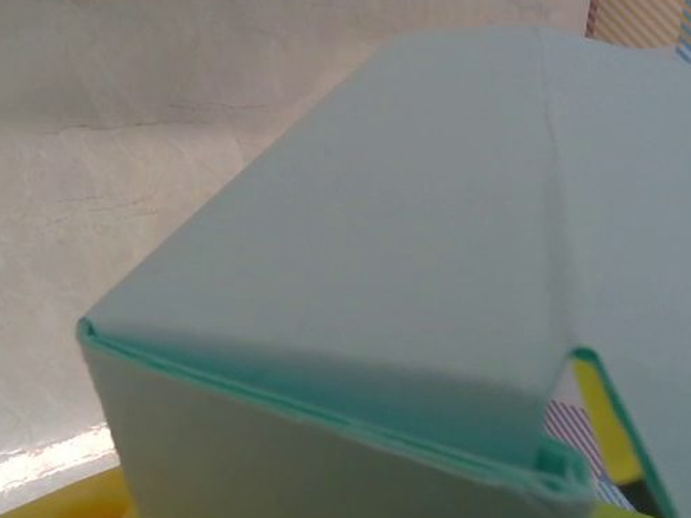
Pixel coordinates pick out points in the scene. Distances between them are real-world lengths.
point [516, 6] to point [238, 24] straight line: 30.6 centimetres
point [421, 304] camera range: 6.2 centimetres
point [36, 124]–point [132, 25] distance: 5.6 centimetres
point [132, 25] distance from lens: 21.0 centimetres
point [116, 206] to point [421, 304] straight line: 18.6 centimetres
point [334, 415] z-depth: 5.3 centimetres
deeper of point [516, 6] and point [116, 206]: point [516, 6]
